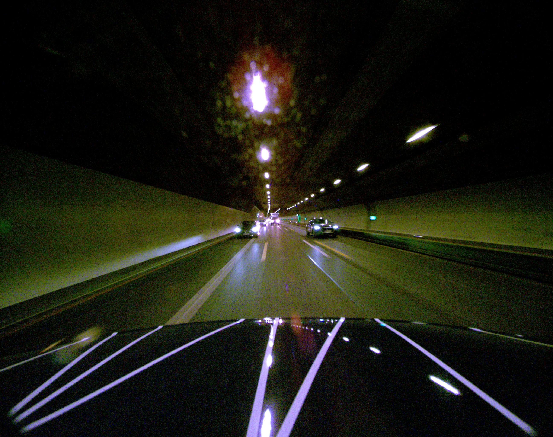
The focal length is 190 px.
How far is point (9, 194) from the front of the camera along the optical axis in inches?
149

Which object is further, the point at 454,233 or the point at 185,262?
the point at 454,233

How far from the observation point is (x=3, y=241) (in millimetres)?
3686

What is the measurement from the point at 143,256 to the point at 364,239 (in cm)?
1166

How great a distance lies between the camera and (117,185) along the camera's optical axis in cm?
628

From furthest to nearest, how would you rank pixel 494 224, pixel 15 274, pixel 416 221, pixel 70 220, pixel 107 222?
pixel 416 221
pixel 494 224
pixel 107 222
pixel 70 220
pixel 15 274

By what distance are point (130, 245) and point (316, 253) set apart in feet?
24.1

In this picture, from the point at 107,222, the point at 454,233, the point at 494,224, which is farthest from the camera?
the point at 454,233

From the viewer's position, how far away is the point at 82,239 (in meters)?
5.18

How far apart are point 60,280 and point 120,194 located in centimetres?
302

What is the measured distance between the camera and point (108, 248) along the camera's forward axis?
5.92 m

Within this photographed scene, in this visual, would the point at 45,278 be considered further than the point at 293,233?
No

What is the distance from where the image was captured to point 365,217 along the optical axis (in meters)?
22.2

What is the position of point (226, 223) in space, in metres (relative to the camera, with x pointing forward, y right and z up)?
(21.83, -5.69, -0.28)

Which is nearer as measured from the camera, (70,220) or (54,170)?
(54,170)

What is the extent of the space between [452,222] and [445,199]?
4.75 feet

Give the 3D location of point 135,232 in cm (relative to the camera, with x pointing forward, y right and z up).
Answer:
(722, -528, -42)

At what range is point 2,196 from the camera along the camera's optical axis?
12.0 feet

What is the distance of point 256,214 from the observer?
6678 centimetres

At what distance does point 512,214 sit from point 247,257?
12.0 m

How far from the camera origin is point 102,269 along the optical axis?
5528 millimetres

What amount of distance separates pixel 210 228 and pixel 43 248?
37.4 ft

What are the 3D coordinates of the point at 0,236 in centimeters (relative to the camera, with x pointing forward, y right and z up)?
(365, -522, -30)
